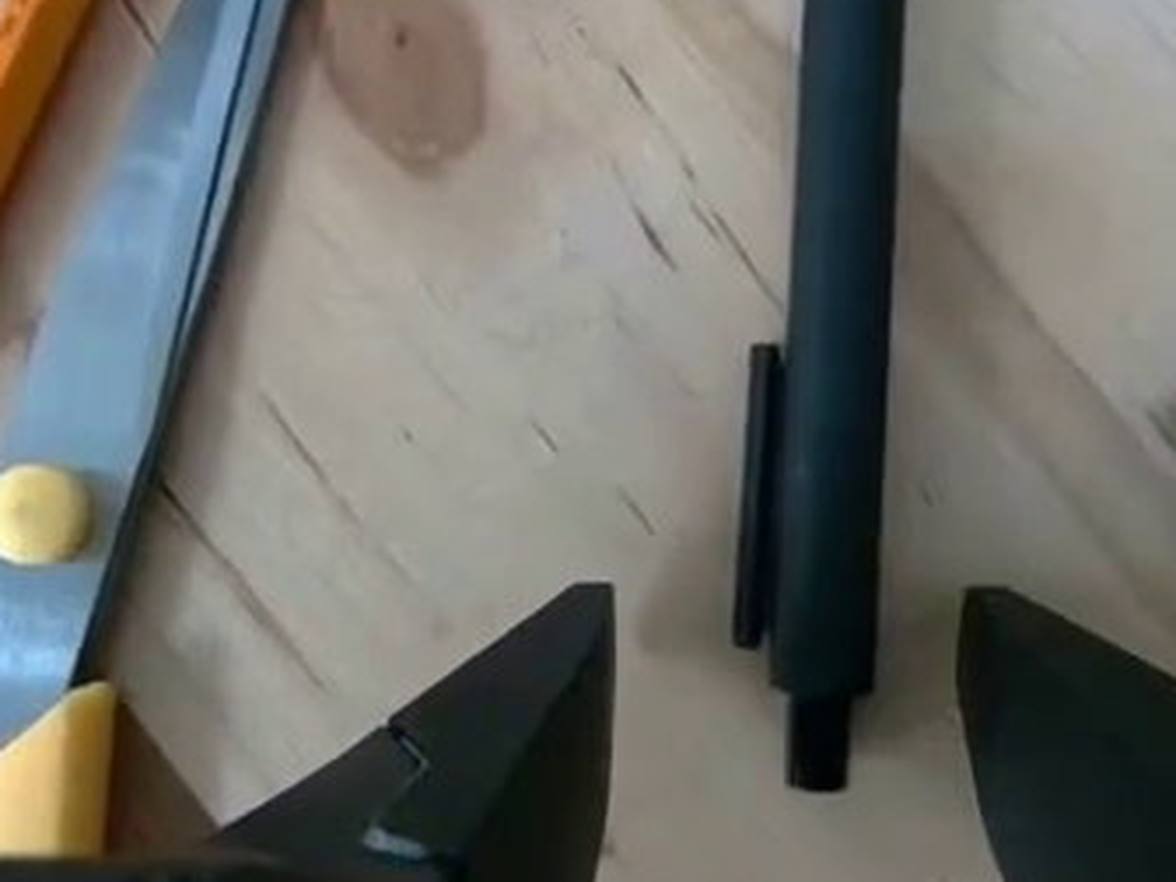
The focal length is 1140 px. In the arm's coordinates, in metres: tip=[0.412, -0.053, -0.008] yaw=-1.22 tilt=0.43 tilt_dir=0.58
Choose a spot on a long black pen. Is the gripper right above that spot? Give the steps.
Long black pen: pixel (806, 610)
Where the gripper would land: (812, 645)
Offset right in the picture ~ -0.001 m
Offset up in the picture ~ 0.004 m
Picture right, in the arm's axes = (cos(yaw), sin(yaw)) = (cos(-1.22), sin(-1.22)) = (0.344, -0.939)
Picture up, in the arm's axes = (-sin(yaw), cos(yaw)) = (0.939, 0.344)
Move = offset right * picture right + offset up * picture up = -0.001 * (0.344, -0.939) + 0.004 * (0.939, 0.344) = (0.003, 0.002) m
Target = tip + move = (0.412, -0.053) + (0.003, 0.002) = (0.415, -0.051) m
Length of the move = sqrt(0.003**2 + 0.002**2) = 0.004 m
Lined up (within 0.02 m)? 0.004 < 0.02, so yes
